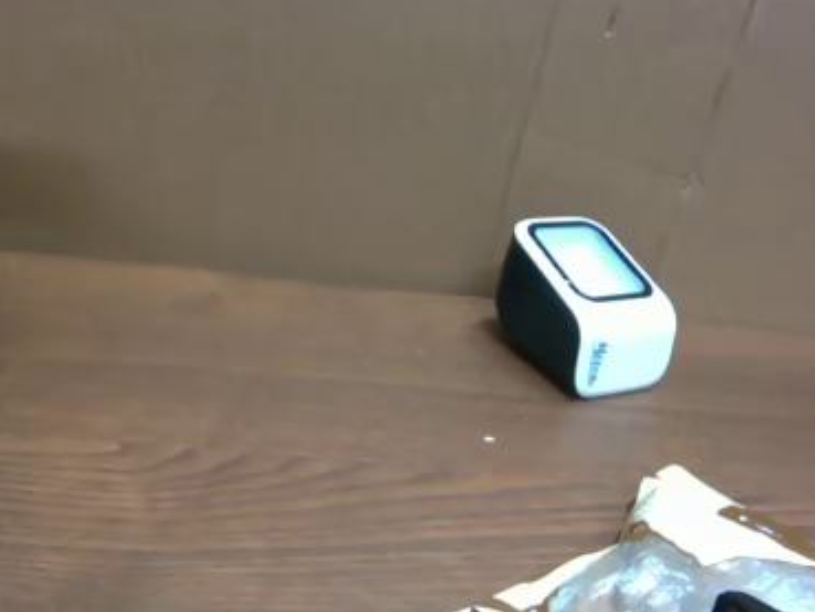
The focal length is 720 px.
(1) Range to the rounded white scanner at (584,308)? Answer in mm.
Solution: 473 millimeters
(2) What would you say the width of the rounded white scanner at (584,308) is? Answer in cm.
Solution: 14.1 centimeters
